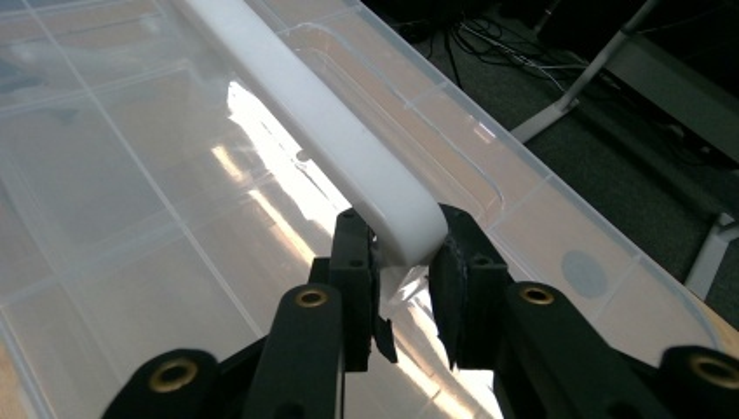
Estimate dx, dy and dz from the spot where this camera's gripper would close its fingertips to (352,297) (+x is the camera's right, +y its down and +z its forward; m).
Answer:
(-0.012, 0.011, -0.036)

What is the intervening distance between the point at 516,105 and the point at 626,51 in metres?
0.40

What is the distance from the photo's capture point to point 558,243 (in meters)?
0.38

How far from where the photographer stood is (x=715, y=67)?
4.567ft

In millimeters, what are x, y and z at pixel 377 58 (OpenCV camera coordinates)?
(11, -185, 463)

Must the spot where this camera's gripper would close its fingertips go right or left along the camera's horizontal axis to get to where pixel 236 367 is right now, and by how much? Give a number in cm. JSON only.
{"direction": "left", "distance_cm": 3.1}

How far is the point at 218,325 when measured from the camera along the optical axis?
0.26 metres

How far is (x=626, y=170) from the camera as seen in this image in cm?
151.6

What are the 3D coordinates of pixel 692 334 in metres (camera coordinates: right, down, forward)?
(0.309, 0.119, 0.358)

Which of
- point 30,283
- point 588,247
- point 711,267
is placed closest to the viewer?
point 30,283

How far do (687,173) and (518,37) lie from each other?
96.2 cm

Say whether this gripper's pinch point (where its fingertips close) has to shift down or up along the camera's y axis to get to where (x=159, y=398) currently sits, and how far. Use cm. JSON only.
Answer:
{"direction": "down", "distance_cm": 1.9}

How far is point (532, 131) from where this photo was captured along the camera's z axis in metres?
1.45

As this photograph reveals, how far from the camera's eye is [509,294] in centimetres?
7.2

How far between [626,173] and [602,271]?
4.609ft

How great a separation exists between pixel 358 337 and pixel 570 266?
351mm

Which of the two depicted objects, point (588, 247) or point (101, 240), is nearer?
point (101, 240)

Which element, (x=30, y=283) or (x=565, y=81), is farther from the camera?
(x=565, y=81)

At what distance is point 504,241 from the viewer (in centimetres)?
36.2

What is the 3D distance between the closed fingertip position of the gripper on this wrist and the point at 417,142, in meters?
0.30

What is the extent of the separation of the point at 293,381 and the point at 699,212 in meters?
1.95

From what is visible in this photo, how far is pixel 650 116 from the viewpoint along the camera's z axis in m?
1.72

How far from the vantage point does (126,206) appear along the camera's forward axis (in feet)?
0.94

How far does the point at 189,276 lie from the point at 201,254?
0.061ft

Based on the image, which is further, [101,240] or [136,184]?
[136,184]

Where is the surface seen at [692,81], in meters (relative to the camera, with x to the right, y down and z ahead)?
(1.087, -0.431, 1.263)

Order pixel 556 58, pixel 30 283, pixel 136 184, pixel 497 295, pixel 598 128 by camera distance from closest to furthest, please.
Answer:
pixel 497 295 → pixel 30 283 → pixel 136 184 → pixel 598 128 → pixel 556 58
